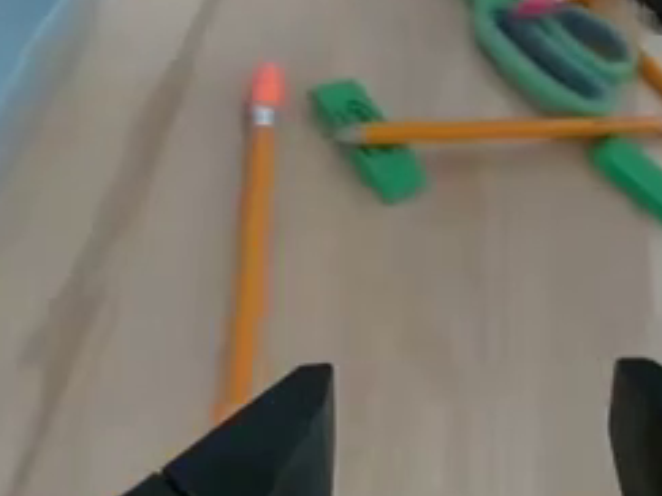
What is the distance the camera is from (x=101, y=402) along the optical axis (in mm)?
230

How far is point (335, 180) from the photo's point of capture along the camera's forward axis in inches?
11.78

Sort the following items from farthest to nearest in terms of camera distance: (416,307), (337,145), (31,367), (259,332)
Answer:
(337,145)
(416,307)
(259,332)
(31,367)

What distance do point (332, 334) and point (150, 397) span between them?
0.059 metres

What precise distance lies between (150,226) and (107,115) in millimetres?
43

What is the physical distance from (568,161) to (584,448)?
125mm

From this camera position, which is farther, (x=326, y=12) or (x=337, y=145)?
(x=326, y=12)

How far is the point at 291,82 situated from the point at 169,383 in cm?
12.8

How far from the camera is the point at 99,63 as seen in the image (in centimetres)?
29.1

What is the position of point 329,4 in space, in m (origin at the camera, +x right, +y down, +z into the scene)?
(0.000, -0.097, 0.350)

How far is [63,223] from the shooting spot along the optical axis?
0.833 ft

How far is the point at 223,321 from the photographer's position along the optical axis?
0.836 ft

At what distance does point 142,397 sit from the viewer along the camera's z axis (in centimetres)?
23.4

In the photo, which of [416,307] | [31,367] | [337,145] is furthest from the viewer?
[337,145]

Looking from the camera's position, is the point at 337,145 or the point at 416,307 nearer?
the point at 416,307

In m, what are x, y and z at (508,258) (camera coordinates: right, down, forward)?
(0.063, 0.004, 0.308)

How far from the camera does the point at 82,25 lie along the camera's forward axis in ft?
0.868

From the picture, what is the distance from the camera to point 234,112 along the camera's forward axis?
0.984ft

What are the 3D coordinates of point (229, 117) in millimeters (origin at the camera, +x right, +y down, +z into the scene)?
(-34, -44, 298)

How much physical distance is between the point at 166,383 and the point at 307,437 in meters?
0.161

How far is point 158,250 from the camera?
26.0cm

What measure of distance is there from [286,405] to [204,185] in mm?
195
